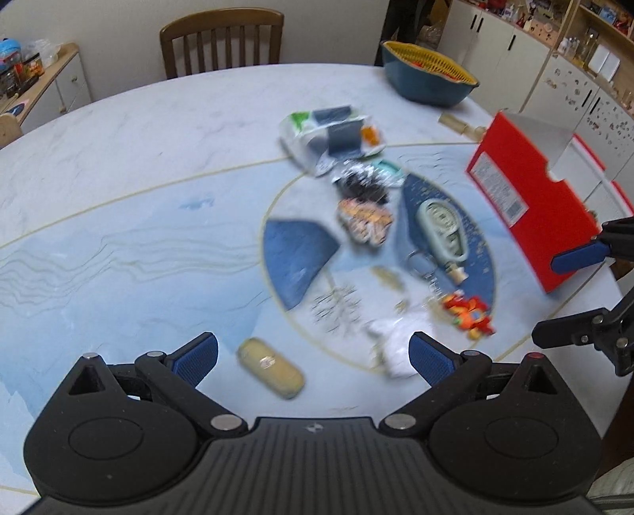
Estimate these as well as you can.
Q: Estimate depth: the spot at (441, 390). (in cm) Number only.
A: 7.1
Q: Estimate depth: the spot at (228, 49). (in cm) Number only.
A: 88.8
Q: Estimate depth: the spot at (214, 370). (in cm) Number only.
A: 20.3
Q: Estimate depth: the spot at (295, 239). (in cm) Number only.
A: 27.4
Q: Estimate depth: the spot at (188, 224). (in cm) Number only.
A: 26.9
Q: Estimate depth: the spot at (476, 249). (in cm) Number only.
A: 29.7
